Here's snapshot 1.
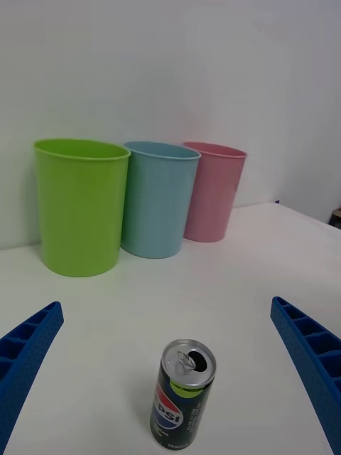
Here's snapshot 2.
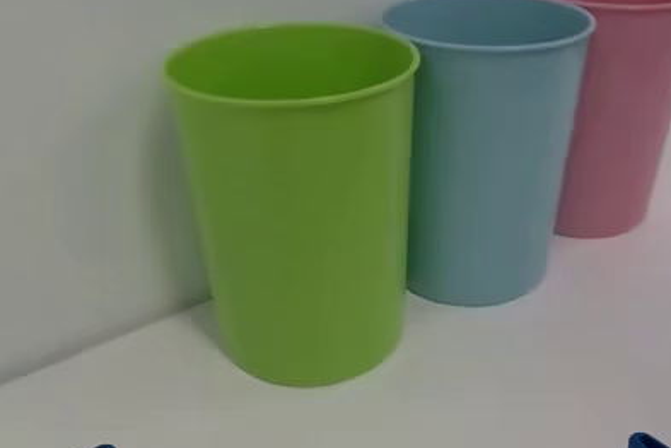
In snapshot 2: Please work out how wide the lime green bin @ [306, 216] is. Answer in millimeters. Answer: 143 millimeters
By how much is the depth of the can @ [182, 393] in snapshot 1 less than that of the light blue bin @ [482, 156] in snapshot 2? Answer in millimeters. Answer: 252 millimeters
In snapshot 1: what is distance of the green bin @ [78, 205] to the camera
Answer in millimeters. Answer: 454 millimeters
